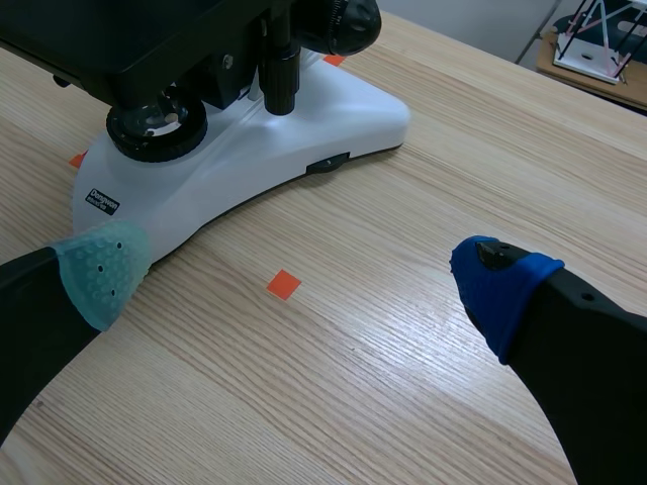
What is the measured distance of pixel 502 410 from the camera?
0.882 ft

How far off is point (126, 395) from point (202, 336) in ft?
0.191

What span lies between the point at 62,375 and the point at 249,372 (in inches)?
4.78

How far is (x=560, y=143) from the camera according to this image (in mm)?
409

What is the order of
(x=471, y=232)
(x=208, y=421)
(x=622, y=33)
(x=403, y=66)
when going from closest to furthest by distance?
(x=208, y=421), (x=471, y=232), (x=403, y=66), (x=622, y=33)

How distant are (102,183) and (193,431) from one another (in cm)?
17.3

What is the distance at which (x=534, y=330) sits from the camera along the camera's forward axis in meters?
0.087

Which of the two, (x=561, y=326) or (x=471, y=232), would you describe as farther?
(x=471, y=232)

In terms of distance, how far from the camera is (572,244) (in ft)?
1.133

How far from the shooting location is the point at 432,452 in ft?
0.827

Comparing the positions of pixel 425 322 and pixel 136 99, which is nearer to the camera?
pixel 136 99

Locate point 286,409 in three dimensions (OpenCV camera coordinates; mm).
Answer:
(-28, 111, 258)

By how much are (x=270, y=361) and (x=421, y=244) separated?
0.154 meters

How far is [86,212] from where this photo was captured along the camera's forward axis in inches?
10.16

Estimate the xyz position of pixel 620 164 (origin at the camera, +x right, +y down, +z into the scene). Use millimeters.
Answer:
(299, -79, 402)

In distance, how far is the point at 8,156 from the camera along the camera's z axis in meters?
0.342

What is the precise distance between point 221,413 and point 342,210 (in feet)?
0.597

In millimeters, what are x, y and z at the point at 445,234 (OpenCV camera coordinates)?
(98, -5, 338)

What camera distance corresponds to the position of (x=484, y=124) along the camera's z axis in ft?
1.358

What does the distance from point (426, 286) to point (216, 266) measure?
164 millimetres

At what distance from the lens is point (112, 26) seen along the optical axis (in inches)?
5.88

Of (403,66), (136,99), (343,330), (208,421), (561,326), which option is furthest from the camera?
(403,66)

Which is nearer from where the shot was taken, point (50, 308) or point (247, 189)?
point (50, 308)
